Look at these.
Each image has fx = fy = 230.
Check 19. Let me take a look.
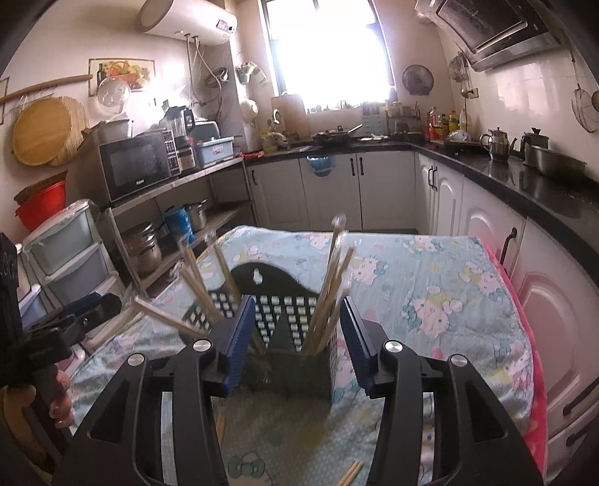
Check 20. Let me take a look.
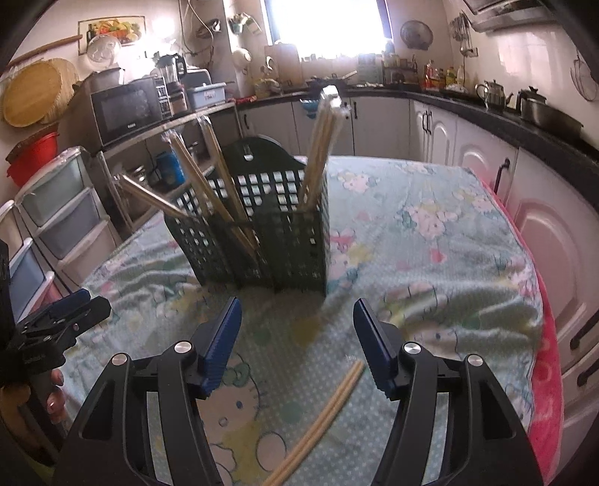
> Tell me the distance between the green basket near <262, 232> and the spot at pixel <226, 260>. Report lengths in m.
Roughly 0.07 m.
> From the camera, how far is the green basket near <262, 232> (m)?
Roughly 0.22 m.
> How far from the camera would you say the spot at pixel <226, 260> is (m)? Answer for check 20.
Roughly 0.25 m.
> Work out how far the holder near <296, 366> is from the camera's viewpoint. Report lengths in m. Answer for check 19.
Roughly 0.21 m.
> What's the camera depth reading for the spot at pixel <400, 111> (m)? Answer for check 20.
Roughly 1.23 m.
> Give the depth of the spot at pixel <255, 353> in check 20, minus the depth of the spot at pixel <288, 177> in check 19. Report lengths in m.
-1.45 m.
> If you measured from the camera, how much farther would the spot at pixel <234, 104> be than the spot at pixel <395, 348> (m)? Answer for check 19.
Roughly 1.62 m.
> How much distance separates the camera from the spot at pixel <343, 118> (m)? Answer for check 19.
Roughly 1.82 m.
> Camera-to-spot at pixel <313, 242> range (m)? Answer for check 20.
Roughly 0.21 m.
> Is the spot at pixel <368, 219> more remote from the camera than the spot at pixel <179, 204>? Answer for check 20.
Yes.
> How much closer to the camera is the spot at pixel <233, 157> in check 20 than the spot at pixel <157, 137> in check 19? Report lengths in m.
0.66 m.
